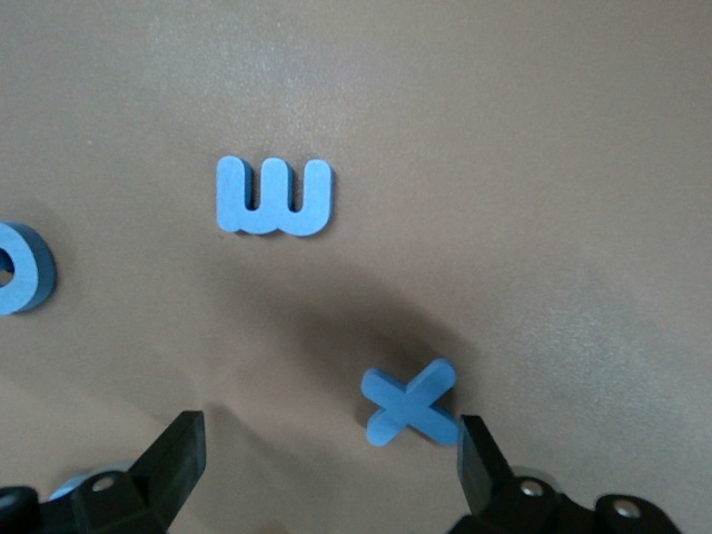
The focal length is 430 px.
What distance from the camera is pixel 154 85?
14.0 cm

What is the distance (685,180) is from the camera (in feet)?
0.458

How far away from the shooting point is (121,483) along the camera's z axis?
0.342ft

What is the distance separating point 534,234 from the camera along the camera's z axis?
0.143m

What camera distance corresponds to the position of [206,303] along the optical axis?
151 millimetres

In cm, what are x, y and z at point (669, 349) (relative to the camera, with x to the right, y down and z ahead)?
(10.7, 2.7, 14.8)

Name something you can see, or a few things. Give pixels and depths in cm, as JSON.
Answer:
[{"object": "round blue letter", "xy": [17, 269], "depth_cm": 14.4}, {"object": "blue plus", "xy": [412, 403], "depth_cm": 14.6}]

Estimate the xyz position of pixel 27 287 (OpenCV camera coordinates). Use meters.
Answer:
(-0.113, 0.005, 0.145)

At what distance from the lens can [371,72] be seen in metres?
0.138

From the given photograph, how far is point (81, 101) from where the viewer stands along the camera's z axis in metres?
0.142

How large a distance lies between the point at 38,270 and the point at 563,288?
178 mm

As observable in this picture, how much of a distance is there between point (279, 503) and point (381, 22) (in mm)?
172

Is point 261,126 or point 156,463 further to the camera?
point 261,126

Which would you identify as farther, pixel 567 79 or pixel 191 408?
pixel 191 408

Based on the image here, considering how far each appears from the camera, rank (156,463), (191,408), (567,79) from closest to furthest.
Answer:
(156,463) → (567,79) → (191,408)

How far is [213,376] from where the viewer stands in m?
0.154

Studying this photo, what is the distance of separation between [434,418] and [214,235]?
0.098 meters

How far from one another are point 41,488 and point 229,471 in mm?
73
